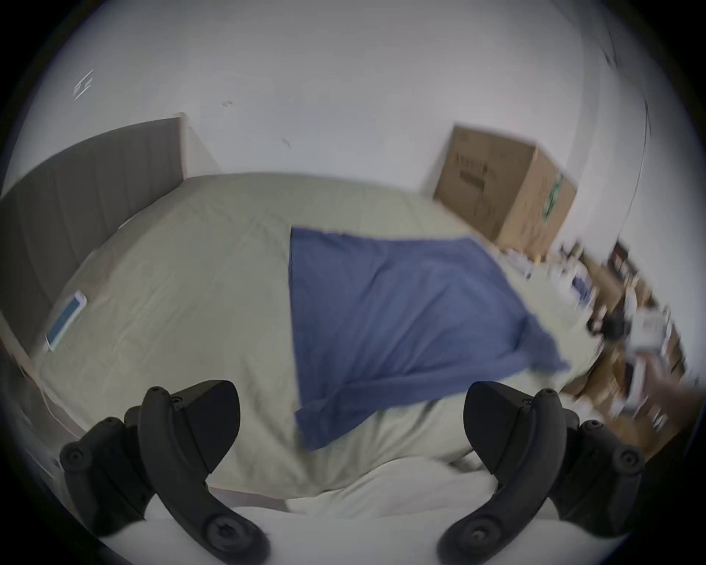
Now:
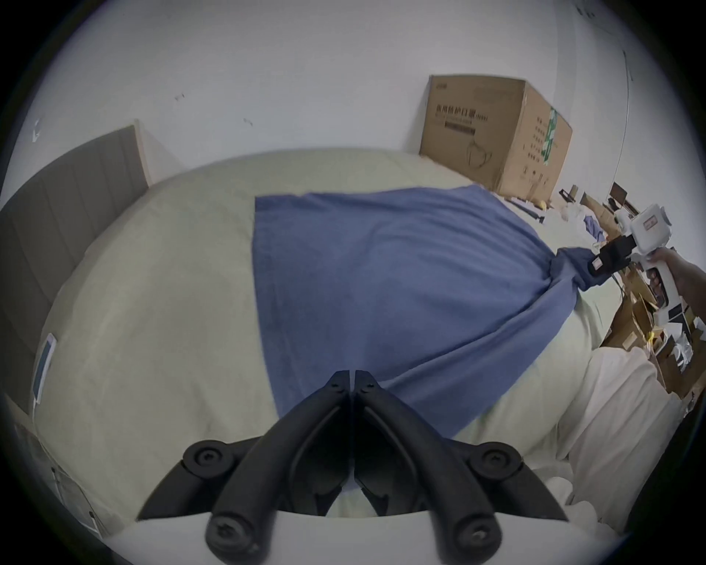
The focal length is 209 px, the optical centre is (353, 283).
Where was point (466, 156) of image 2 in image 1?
[473, 207]
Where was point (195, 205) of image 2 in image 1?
[236, 216]
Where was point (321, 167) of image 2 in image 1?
[345, 203]
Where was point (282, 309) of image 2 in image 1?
[311, 319]
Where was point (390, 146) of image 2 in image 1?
[408, 187]
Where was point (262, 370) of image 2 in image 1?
[295, 356]
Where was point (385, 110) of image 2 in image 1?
[409, 153]
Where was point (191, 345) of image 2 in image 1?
[242, 333]
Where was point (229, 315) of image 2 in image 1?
[272, 317]
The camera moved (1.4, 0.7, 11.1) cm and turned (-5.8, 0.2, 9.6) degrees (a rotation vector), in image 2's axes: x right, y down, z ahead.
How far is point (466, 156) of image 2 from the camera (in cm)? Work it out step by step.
Match in image 1: (473, 207)
Lens distortion: too large to triangulate
Depth by eye: about 73.2 cm
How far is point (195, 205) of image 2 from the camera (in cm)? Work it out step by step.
Match in image 1: (236, 216)
Lens distortion: too large to triangulate
Depth by eye: about 38.8 cm
